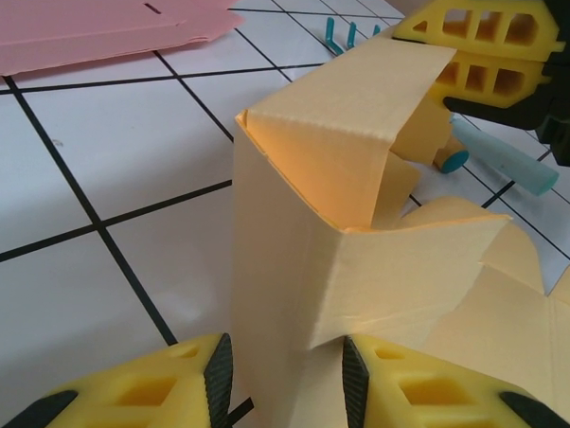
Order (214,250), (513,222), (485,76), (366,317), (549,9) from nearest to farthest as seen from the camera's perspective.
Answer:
(366,317)
(549,9)
(485,76)
(214,250)
(513,222)

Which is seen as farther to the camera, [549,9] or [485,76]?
[485,76]

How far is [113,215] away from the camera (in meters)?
0.173

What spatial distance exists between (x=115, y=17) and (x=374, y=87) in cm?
25.7

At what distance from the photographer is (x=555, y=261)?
0.293 m

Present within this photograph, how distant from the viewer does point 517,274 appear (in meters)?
0.257

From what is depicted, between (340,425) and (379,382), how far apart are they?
69mm

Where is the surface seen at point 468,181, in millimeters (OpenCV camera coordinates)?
(159, -28, 325)

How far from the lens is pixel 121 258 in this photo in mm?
162

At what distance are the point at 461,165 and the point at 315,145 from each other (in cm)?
27.9

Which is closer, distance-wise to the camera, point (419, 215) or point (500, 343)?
point (500, 343)

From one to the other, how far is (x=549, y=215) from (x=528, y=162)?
0.055 m

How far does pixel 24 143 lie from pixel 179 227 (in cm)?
8.6

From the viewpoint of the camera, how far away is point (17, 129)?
185 millimetres

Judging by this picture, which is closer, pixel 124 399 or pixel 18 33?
pixel 124 399

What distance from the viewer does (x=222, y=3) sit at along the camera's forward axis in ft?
1.110

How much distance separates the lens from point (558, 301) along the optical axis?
0.252m

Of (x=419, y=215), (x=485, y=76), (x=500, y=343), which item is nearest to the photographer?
(x=485, y=76)

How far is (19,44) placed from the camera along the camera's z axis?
22.0 cm

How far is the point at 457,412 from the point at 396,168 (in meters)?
0.241

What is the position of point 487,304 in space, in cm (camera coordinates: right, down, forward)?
(12.1, 5.4, 22.4)

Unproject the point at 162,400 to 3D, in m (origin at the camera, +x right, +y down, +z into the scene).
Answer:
(-0.024, 0.036, 0.072)

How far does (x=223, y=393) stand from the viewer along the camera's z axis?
8.8cm
